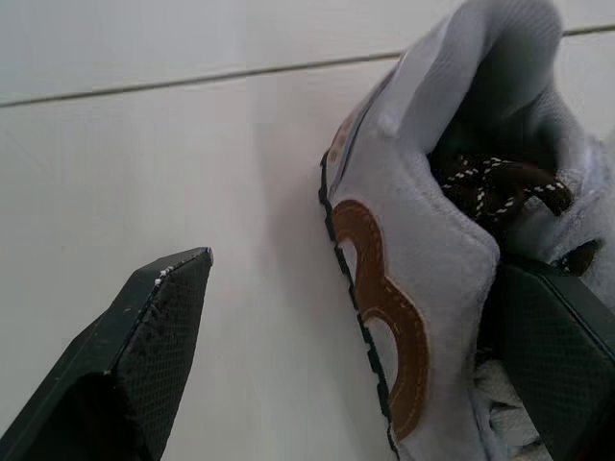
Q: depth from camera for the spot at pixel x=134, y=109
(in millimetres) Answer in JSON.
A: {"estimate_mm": 139}
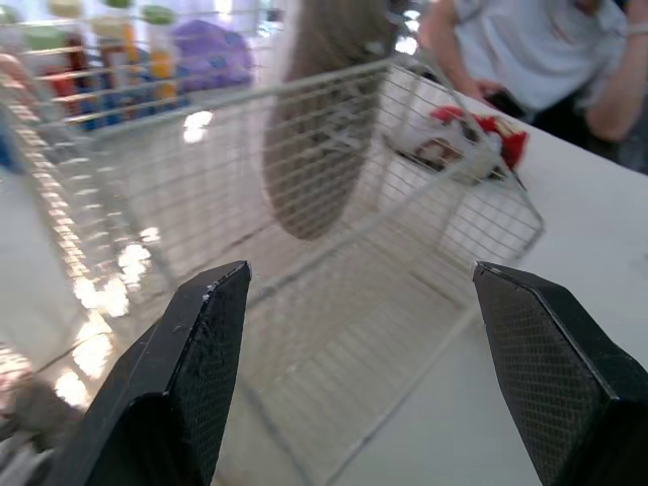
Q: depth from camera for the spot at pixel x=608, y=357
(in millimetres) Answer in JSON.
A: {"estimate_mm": 62}
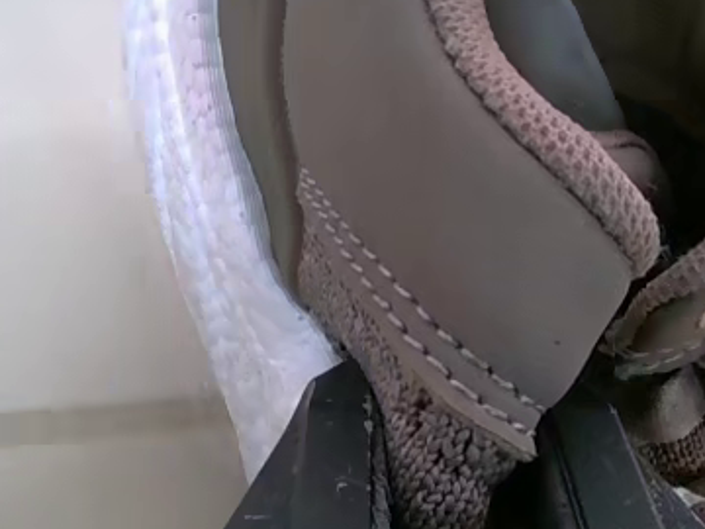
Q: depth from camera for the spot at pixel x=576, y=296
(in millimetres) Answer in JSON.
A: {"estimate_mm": 67}
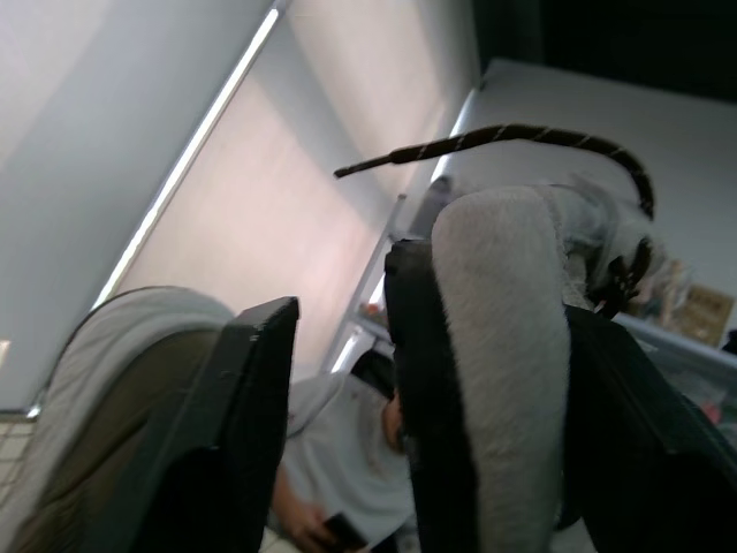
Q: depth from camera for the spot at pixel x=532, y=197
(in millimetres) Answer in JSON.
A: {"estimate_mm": 79}
